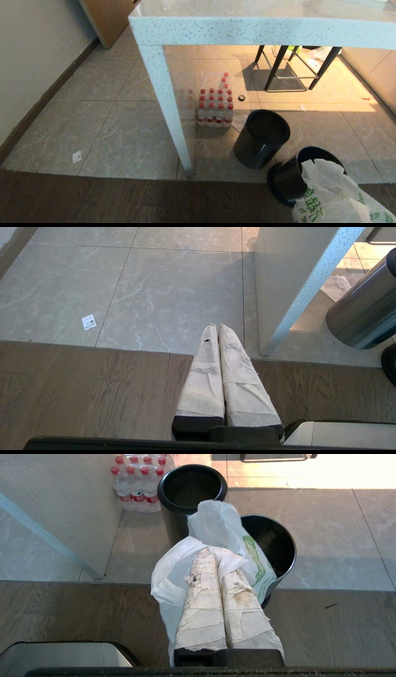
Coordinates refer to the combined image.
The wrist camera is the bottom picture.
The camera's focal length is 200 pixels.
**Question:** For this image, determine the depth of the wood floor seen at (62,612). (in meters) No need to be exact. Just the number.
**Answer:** 0.76

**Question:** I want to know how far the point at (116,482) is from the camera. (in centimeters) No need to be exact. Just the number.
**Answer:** 84

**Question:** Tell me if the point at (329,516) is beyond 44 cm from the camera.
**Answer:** yes

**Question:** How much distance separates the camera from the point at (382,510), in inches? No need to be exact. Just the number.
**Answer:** 37

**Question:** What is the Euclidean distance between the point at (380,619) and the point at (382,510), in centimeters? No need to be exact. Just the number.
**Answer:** 54

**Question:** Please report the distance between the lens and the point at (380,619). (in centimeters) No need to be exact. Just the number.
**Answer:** 71

